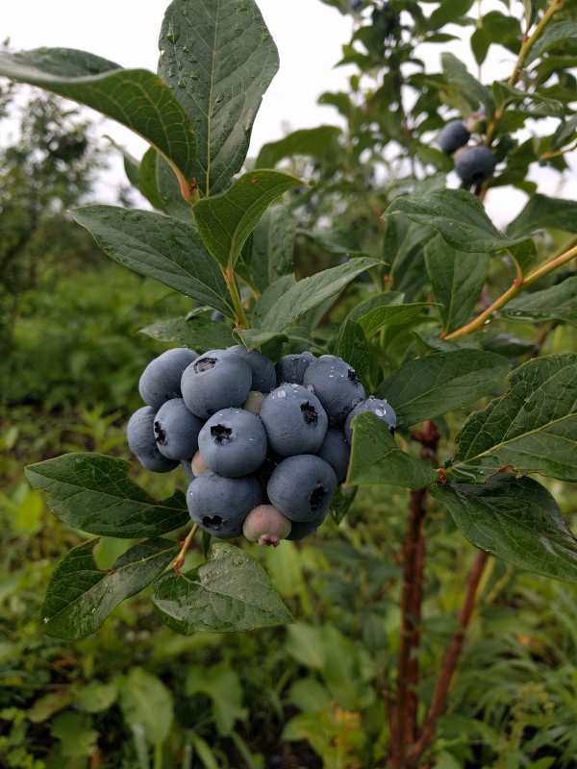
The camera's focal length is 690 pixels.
Input: Checking: how far is the surface at (95,493) from my camera right now (millimeters)? Roughly is fine. Answer in a sentence.
Output: That's 165mm.
Input: Next, the distance between the pale green unripe berry located at (266,526) and the surface at (95,493). Measure in millimeters. Roughly is fine. Tell me briefly.
Output: Looks like 44mm.
Input: What distance separates the green leaf located at (105,497) from the camera (millimeters)? Roughly is fine. Tell me briefly.
Output: 166mm.
Input: How far apart are the green leaf located at (105,497) and the blueberry cluster located at (252,435) in real space, point to point (millimeters)? Roughly is fine. Answer in a sentence.
Output: It comes to 46mm.
Input: How far into the scene is the leaf stem located at (235,298), counting from the camera (millimeters)? Roughly is fine. Answer in a sentence.
Output: That's 160mm.
